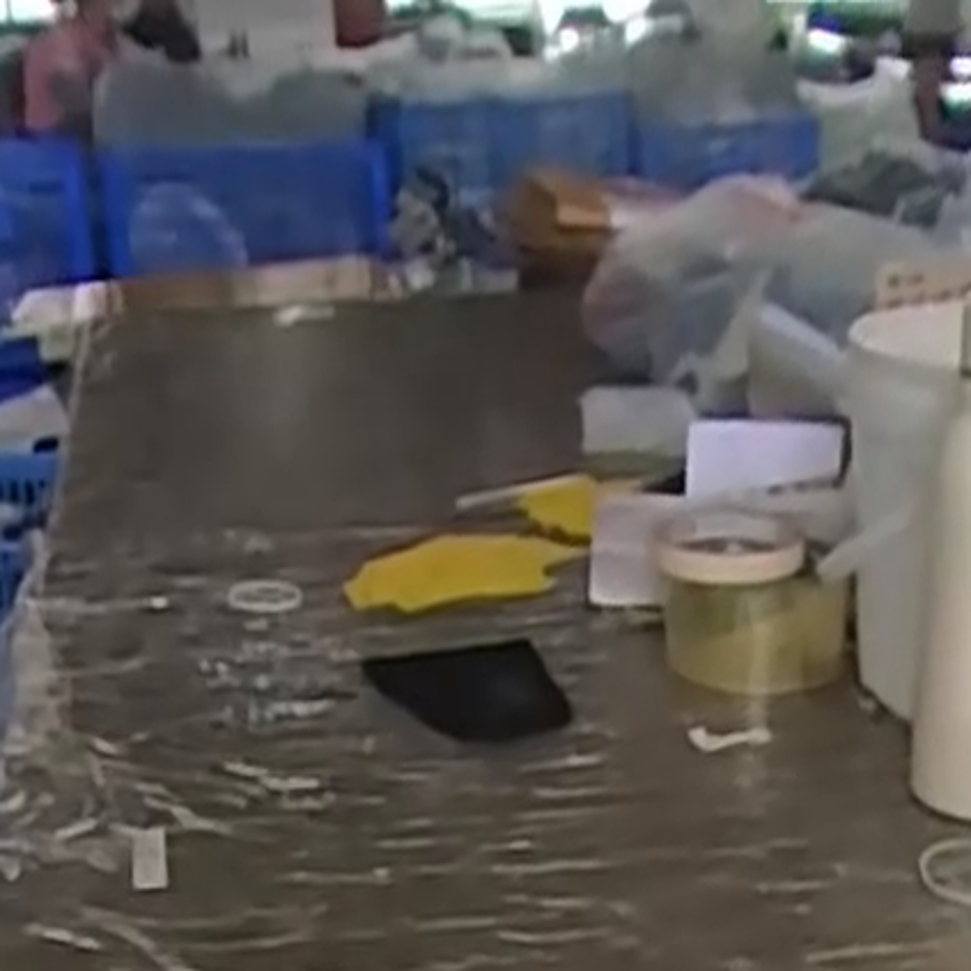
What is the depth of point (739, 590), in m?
0.960
